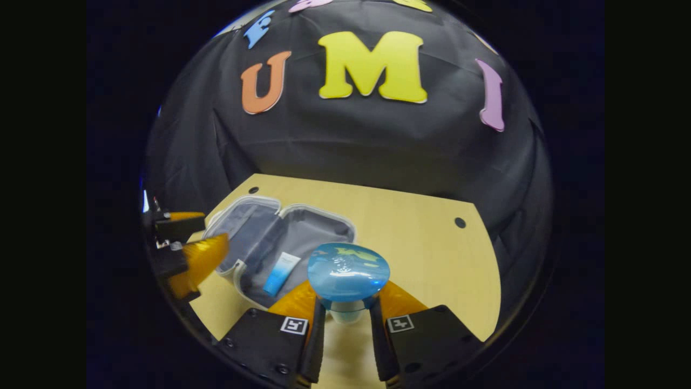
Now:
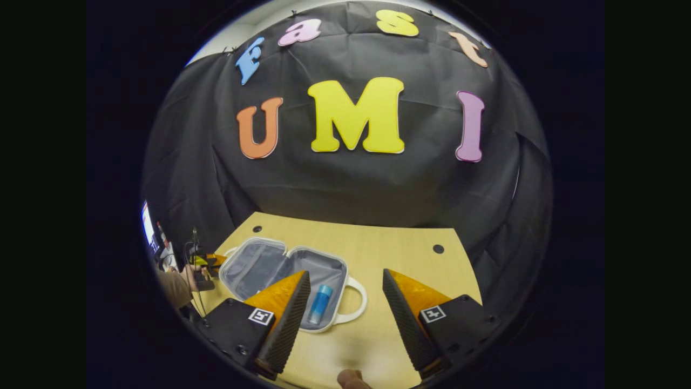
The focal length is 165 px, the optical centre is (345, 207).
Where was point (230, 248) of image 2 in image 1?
[219, 210]
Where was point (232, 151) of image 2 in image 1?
[233, 110]
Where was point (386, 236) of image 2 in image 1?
[401, 200]
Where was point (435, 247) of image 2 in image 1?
[456, 220]
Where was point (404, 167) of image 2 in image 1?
[426, 119]
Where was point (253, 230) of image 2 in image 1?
[249, 191]
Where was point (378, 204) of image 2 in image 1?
[394, 161]
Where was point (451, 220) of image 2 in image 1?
[470, 194]
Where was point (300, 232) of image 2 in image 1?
[301, 191]
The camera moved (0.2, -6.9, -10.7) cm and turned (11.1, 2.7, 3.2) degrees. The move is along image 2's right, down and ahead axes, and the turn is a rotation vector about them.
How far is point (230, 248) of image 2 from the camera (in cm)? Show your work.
Match in image 1: (219, 210)
Lens distortion: too large to triangulate
Depth by eye: about 59.3 cm
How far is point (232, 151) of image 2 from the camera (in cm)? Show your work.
Match in image 1: (233, 110)
Lens distortion: too large to triangulate
Depth by eye: about 64.7 cm
